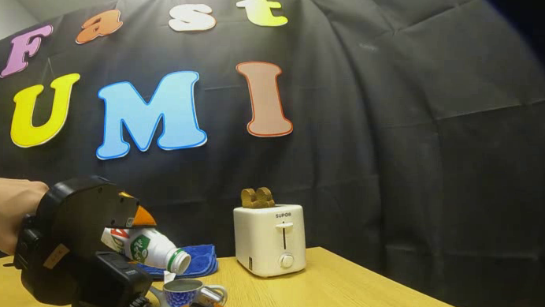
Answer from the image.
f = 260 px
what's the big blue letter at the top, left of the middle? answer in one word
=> m
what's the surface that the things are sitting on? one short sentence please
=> they're on a light wooden table.
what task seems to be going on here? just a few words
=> tipping a container over a cup
camera to the cloth at x=198, y=256 distance pls
=> The camera's distance to the cloth at x=198, y=256 comes out to 528mm.
